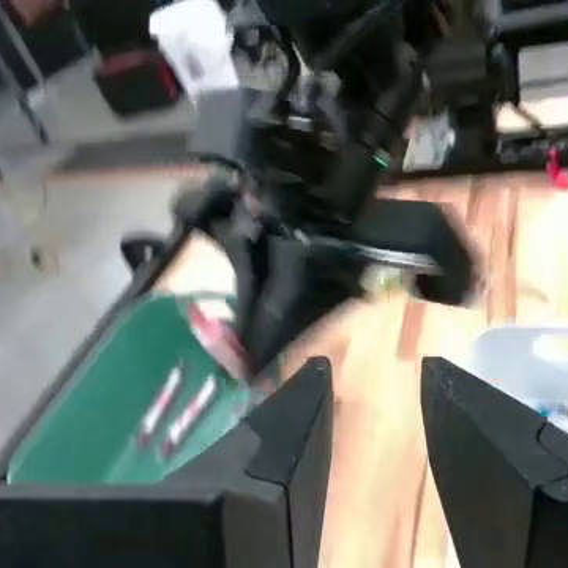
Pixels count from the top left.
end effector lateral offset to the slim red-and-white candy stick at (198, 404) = 0.127 metres left
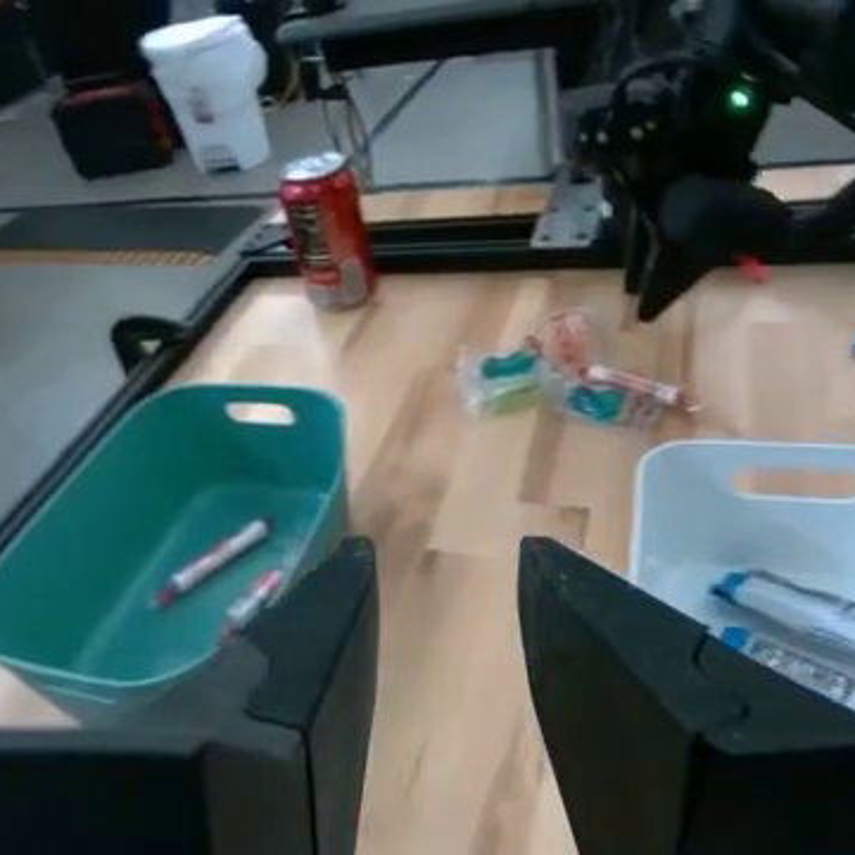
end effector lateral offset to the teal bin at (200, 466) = 0.130 metres left
